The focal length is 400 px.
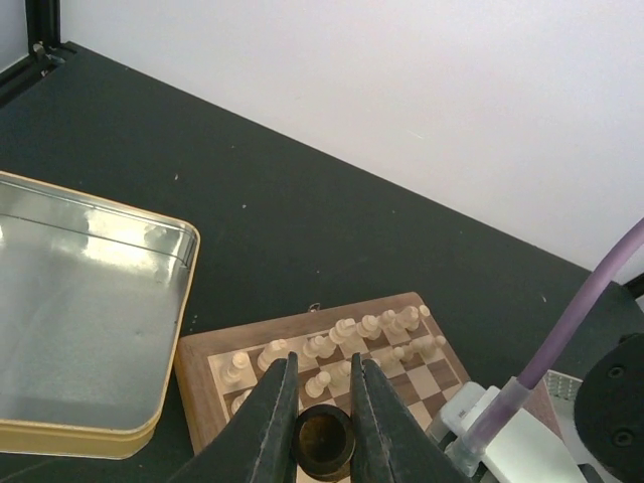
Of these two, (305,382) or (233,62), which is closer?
(305,382)

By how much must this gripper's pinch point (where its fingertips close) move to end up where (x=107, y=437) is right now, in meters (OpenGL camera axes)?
(-0.132, -0.083, -0.140)

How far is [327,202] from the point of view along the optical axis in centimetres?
56.4

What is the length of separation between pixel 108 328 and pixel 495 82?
0.59 meters

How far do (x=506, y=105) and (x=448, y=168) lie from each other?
0.441ft

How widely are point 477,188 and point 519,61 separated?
0.22 metres

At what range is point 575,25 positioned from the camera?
524 mm

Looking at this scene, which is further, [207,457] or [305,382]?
[305,382]

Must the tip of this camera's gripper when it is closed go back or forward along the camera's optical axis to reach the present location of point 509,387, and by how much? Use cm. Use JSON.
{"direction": "forward", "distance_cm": 7.1}

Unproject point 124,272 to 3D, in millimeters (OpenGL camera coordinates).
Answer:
(-183, -25, -360)

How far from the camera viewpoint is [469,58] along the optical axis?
561mm

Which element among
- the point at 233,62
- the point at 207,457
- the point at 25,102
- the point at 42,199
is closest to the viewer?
the point at 207,457

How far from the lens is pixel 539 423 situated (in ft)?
0.66

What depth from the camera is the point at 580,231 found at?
777mm

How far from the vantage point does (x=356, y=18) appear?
53.2 centimetres

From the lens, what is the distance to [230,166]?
525 mm

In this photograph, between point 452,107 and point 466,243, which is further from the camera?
point 466,243

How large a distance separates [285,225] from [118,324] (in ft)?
0.74

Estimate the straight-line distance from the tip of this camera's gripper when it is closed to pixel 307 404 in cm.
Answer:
25.3

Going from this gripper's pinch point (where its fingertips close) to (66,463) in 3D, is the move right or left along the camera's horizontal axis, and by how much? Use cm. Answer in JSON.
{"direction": "left", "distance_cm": 16.9}

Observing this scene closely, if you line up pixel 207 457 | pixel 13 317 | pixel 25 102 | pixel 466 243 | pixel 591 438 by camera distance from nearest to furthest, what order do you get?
pixel 207 457, pixel 591 438, pixel 13 317, pixel 25 102, pixel 466 243

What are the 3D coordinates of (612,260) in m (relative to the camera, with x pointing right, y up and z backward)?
(0.116, -0.006, -0.156)

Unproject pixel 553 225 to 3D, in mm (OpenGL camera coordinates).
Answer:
(452, 36, -768)

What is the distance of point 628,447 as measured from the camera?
0.11 metres

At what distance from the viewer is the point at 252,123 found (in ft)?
2.02

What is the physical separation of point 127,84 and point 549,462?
2.023 ft

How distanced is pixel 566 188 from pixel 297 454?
0.78 meters
